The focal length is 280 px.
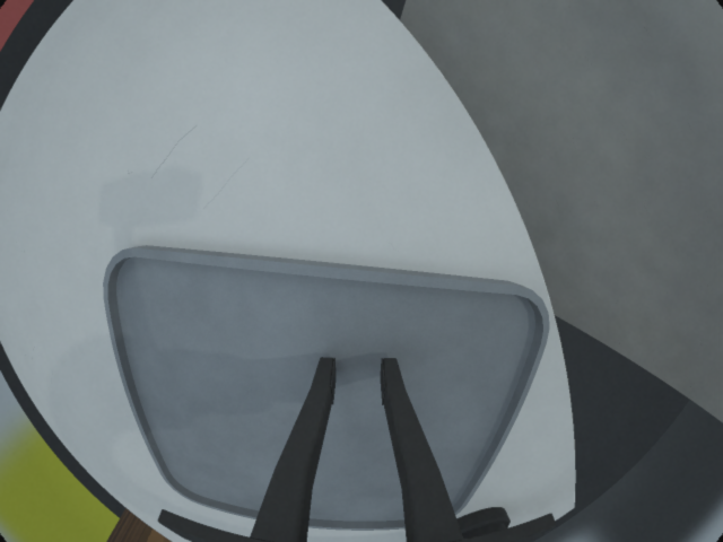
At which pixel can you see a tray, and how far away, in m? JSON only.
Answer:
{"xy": [264, 346], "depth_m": 0.146}

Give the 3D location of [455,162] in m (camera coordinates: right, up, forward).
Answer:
(0.050, 0.058, 0.133)

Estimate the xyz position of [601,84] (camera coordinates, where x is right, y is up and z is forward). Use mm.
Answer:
(336, 262, 220)

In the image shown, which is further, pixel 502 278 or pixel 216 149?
pixel 502 278

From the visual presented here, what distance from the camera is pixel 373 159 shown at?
132 millimetres

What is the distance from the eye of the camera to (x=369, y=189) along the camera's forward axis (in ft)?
0.442

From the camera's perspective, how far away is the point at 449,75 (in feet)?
1.829

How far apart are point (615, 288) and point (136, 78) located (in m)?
0.763

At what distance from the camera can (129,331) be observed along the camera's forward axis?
141mm

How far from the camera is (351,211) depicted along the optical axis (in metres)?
0.137

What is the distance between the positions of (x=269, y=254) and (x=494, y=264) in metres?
0.124

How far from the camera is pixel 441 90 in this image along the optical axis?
124 mm

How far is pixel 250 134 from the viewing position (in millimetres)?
125

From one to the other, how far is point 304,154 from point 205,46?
0.337ft

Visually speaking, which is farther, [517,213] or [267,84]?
[517,213]

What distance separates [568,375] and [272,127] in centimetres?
178.2

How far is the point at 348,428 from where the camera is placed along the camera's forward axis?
161 millimetres

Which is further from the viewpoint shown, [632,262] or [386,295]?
[632,262]
